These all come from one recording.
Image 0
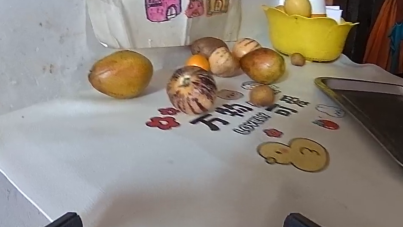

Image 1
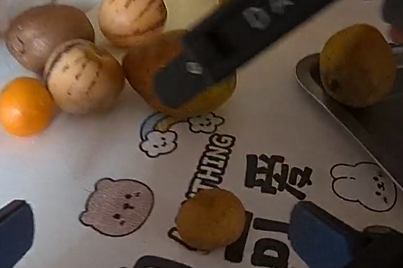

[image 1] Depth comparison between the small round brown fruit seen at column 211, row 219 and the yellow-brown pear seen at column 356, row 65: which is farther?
yellow-brown pear

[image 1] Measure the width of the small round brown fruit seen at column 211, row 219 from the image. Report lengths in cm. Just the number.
3

